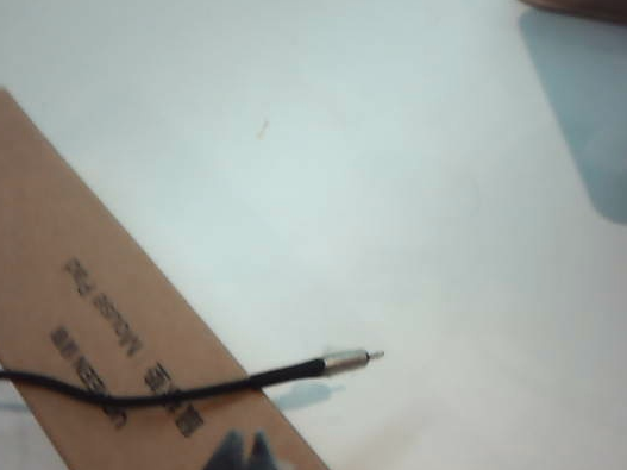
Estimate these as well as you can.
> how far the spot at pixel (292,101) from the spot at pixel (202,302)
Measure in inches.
It's about 5.4 inches.
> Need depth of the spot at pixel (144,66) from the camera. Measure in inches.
Somewhere near 13.8 inches.
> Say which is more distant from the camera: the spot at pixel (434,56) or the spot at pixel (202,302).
The spot at pixel (434,56) is more distant.
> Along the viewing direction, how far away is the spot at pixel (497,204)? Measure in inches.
The depth is 11.8 inches.
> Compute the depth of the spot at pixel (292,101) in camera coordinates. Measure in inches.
13.2 inches.
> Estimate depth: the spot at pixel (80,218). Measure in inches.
I'd say 8.9 inches.
